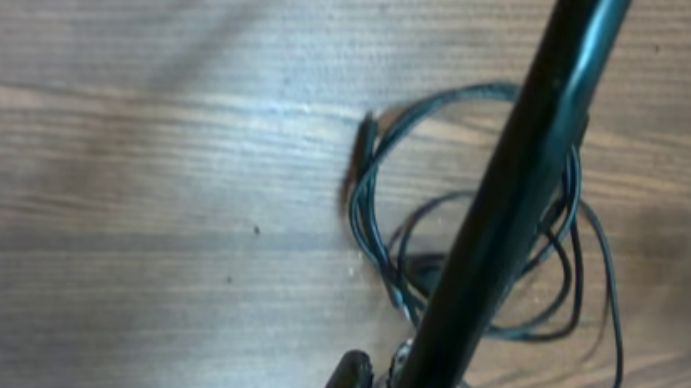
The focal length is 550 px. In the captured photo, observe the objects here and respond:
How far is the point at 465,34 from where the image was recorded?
0.326 m

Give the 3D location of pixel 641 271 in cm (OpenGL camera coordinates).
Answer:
(21.5, -5.6, -37.9)

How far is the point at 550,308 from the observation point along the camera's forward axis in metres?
0.359

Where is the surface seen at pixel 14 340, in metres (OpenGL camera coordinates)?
(-0.159, -0.070, -0.275)

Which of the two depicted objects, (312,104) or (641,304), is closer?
(312,104)

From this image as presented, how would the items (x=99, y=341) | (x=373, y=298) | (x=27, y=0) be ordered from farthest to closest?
(x=373, y=298) → (x=99, y=341) → (x=27, y=0)

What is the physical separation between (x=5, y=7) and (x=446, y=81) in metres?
0.228

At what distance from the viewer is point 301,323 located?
313 millimetres

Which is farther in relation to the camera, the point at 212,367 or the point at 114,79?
the point at 212,367

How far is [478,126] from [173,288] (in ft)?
0.652

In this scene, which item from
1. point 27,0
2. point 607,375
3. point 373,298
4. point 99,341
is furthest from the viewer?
point 607,375

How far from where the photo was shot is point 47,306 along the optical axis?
278 mm

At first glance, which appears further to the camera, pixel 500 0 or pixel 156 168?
pixel 500 0

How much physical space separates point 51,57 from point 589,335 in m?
0.366

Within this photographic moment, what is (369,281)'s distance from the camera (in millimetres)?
322

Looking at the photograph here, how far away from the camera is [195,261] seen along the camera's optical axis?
0.967 ft

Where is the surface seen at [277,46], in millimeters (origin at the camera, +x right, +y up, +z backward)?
(-36, 79, -296)

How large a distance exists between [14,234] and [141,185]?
0.061 metres

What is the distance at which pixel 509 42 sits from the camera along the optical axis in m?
0.334

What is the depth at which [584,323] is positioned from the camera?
368 mm

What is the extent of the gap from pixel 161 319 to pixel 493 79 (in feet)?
0.773

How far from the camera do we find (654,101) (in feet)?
1.212

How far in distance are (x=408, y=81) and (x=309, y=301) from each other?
0.457 ft
